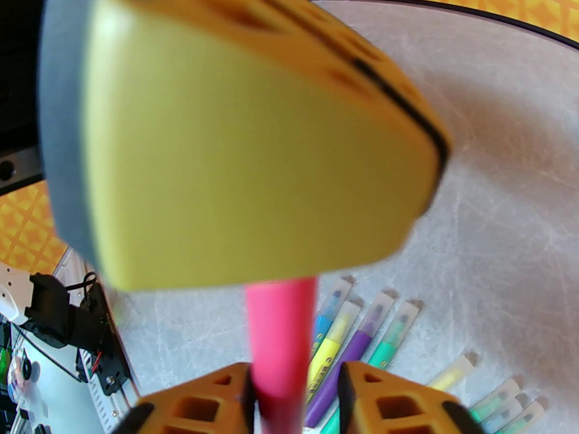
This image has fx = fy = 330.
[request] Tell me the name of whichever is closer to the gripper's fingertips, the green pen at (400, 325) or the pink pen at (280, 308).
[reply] pink pen
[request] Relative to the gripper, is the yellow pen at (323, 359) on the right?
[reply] yes
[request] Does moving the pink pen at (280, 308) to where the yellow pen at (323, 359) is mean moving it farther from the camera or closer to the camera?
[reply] farther
